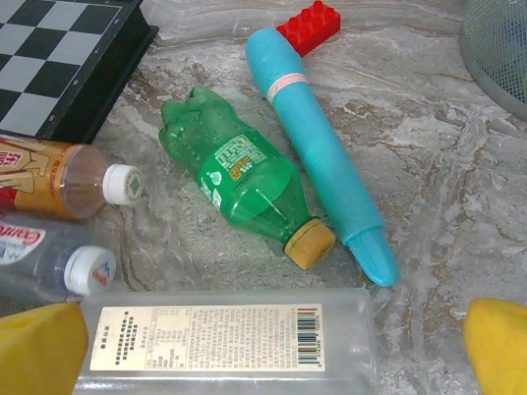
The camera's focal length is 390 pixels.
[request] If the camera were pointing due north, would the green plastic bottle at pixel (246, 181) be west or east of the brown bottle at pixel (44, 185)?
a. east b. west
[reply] a.
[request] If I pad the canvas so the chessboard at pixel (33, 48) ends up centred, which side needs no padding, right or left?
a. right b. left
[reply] a.
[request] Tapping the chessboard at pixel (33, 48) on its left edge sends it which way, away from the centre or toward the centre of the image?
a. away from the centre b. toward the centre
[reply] b.
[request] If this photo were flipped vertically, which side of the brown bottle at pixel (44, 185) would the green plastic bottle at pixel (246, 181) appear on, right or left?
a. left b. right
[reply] b.
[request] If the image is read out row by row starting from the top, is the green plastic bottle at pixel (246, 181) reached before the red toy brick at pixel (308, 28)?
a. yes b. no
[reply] b.
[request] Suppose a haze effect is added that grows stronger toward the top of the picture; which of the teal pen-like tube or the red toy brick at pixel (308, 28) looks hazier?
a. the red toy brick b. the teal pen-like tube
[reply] a.
